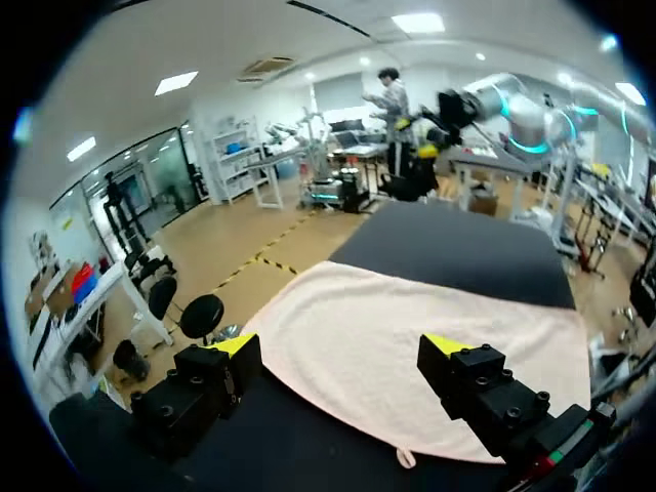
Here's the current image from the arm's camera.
distance camera the towel at <410, 347> The camera is 12.9 in from the towel at <410, 347>.
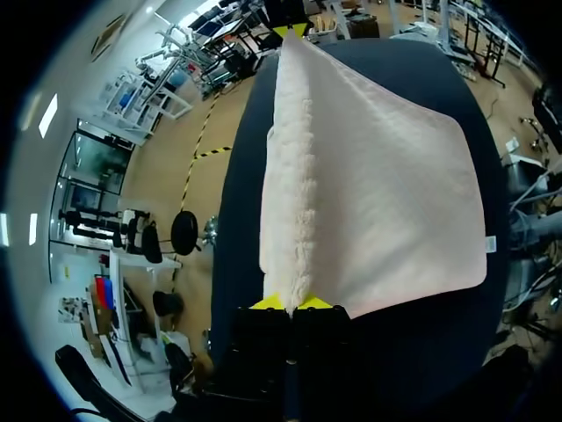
distance camera the point at <195, 178> The camera is 65.5 in from the point at <195, 178>.
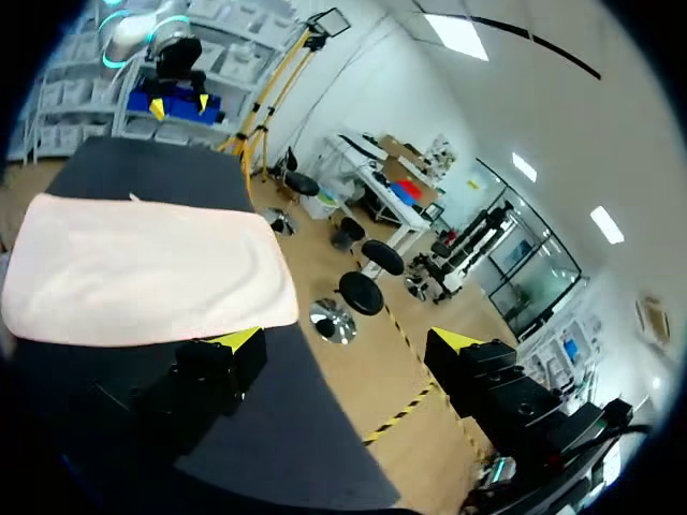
distance camera the point at <311, 83> The camera is 70.0 in from the point at <311, 83>.
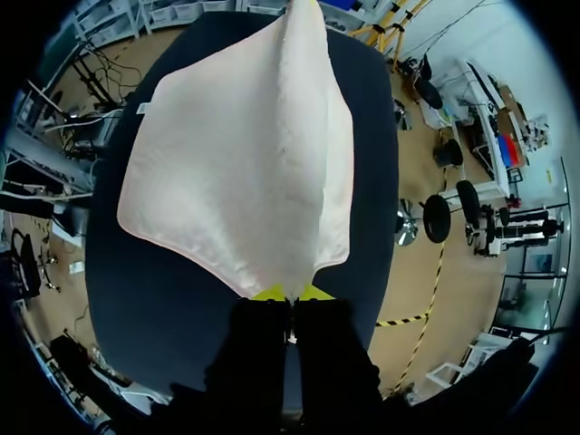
distance camera the towel at <246, 154> The camera is 9.1 in from the towel at <246, 154>.
